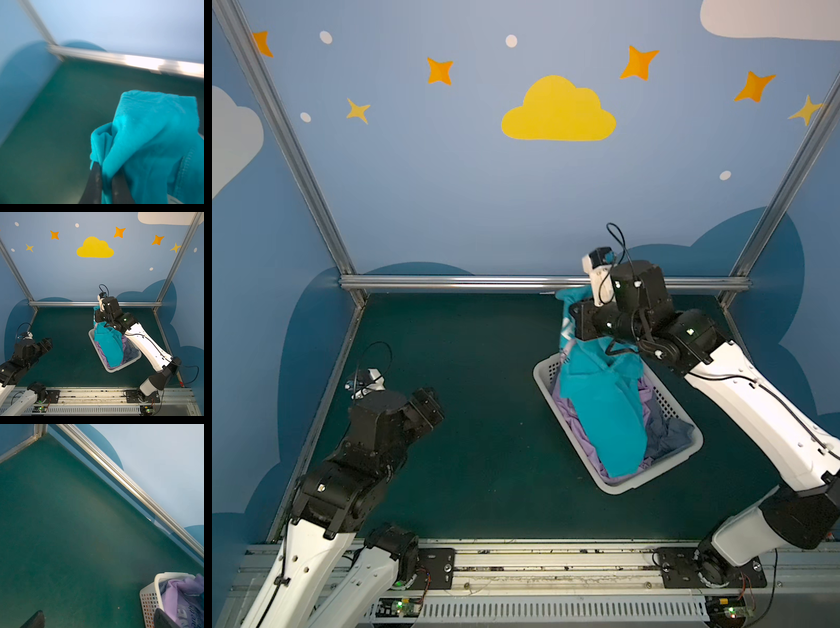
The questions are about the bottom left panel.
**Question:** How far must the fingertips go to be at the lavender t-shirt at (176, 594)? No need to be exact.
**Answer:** 35 centimetres

